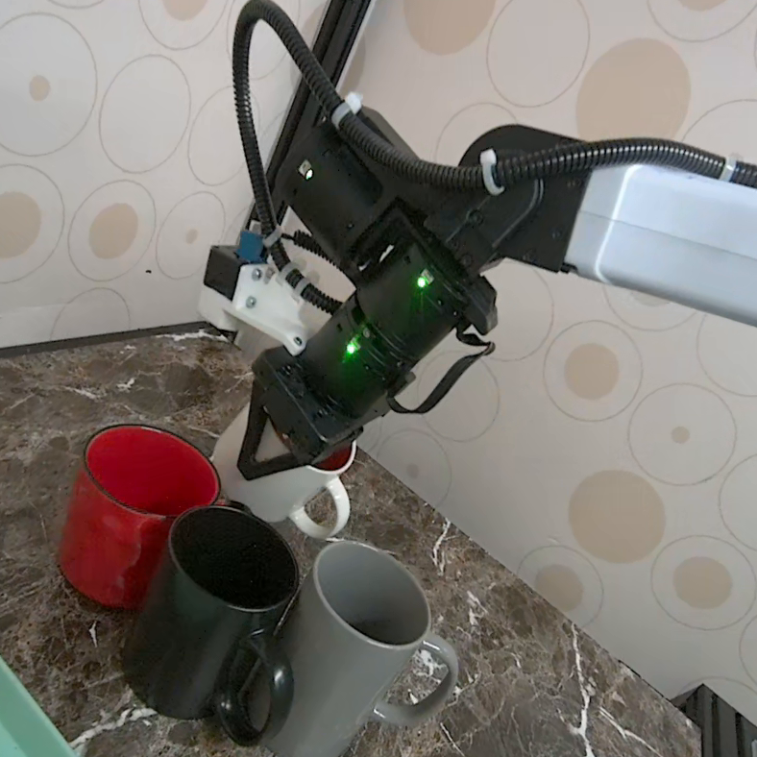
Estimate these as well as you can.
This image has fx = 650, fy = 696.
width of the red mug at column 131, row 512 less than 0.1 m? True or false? True.
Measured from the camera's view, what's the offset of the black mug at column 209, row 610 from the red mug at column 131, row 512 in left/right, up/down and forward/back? Right: 0.056 m, down: 0.047 m, back: 0.033 m.
